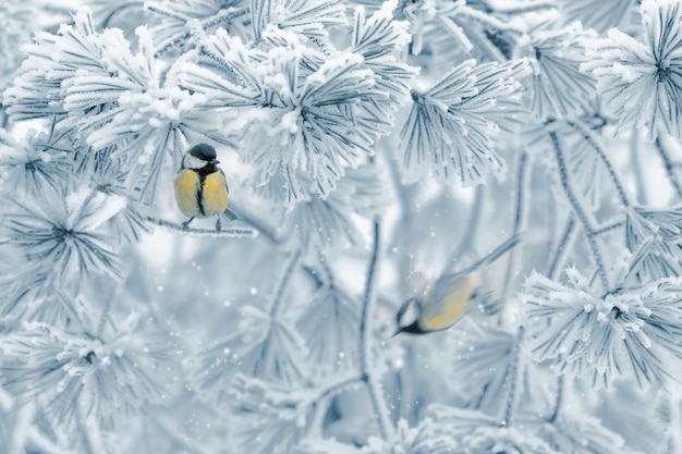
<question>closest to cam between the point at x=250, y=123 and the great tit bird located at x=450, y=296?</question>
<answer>point at x=250, y=123</answer>
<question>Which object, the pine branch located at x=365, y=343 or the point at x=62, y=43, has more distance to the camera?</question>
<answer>pine branch located at x=365, y=343</answer>
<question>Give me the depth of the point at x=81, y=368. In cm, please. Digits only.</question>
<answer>108.7</answer>
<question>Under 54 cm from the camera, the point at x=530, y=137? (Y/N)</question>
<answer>N.</answer>
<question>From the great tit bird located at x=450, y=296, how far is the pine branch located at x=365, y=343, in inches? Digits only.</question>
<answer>4.4</answer>
